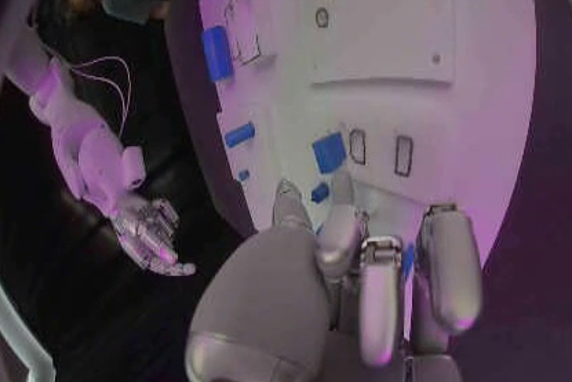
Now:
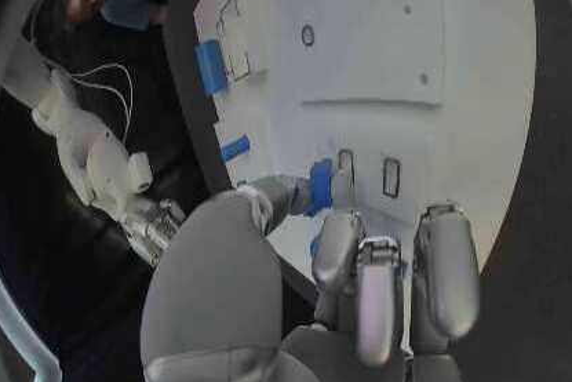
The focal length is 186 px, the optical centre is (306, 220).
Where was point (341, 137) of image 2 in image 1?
[352, 118]
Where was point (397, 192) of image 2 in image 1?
[409, 170]
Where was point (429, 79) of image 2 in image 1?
[441, 58]
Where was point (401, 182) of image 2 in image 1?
[414, 160]
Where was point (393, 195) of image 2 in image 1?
[405, 173]
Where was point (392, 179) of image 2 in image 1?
[404, 158]
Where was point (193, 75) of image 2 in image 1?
[195, 65]
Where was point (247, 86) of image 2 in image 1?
[255, 70]
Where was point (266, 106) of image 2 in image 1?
[274, 91]
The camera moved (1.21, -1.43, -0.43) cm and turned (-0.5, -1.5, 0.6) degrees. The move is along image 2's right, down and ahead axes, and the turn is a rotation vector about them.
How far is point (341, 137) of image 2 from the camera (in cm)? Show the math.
In image 1: (352, 118)
Lens distortion: too large to triangulate
Estimated depth ≈ 13.6 cm
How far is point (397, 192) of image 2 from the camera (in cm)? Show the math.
In image 1: (409, 170)
Lens distortion: too large to triangulate
Estimated depth ≈ 12.0 cm
